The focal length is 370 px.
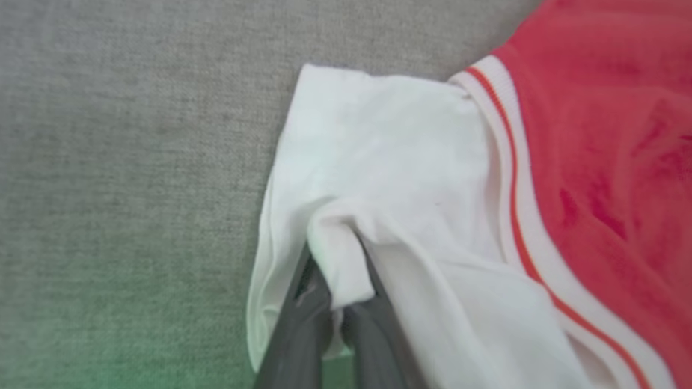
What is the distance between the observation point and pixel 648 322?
11.0cm

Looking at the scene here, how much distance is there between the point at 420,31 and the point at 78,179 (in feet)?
0.385

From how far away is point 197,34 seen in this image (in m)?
0.108

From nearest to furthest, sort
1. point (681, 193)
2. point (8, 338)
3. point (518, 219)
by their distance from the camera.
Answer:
1. point (8, 338)
2. point (518, 219)
3. point (681, 193)

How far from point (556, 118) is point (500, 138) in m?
0.024

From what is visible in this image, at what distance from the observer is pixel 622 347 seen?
0.345 feet

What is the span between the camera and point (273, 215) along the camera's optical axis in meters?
0.096

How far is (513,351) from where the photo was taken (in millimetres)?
96

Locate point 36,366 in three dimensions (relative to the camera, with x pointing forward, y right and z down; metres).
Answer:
(0.080, -0.070, 0.039)

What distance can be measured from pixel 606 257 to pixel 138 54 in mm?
151

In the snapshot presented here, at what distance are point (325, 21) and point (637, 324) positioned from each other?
134mm

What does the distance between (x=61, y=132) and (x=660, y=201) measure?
0.189 metres

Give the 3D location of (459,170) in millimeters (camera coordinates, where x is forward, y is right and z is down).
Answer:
(111, 34, -7)

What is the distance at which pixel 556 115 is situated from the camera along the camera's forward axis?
0.124 m

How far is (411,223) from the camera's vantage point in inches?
3.97

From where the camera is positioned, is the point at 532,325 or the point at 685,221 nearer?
the point at 532,325

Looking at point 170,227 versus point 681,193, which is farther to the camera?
point 681,193

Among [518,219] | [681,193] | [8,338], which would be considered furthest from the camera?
[681,193]

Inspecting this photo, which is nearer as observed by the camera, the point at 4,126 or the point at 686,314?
the point at 4,126

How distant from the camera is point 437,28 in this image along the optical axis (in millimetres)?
136

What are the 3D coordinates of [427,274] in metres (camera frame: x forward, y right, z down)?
(0.094, 0.020, 0.020)

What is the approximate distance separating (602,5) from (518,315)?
13.5 cm

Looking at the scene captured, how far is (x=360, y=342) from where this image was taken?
0.069 meters
